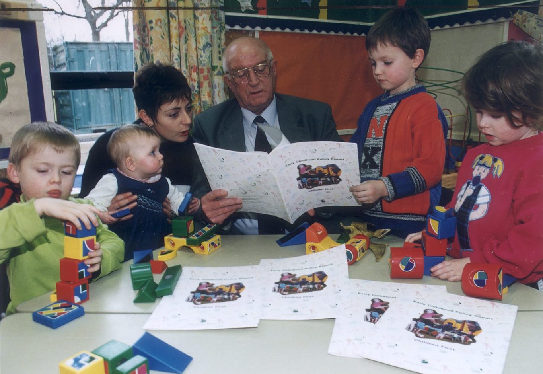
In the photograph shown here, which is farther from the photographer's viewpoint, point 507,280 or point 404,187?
point 404,187

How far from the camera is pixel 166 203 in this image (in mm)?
1503

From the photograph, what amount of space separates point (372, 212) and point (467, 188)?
44 cm

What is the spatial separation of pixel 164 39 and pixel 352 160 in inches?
51.3

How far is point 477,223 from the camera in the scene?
1.09 metres

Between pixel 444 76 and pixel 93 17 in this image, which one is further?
pixel 444 76

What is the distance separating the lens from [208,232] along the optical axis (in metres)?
1.13

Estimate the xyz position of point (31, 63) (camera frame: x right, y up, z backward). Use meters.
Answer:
(-0.66, 0.34, -1.12)

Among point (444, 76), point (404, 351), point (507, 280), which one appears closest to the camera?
point (404, 351)

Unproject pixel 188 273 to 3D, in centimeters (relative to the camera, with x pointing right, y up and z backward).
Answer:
(-20, -21, -97)

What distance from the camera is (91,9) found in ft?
4.65

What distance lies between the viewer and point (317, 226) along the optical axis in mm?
1098

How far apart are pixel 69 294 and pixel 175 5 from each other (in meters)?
1.61

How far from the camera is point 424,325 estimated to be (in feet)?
2.37

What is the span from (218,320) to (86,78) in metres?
1.39

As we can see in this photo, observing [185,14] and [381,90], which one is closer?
[185,14]

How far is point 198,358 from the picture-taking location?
659mm

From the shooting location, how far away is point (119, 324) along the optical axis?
0.77 metres

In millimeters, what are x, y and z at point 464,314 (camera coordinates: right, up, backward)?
(360, -239, -761)

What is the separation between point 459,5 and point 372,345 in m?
2.28

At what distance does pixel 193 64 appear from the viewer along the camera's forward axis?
2107mm

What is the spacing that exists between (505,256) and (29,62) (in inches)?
51.3

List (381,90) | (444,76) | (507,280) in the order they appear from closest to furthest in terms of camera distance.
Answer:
1. (507,280)
2. (444,76)
3. (381,90)
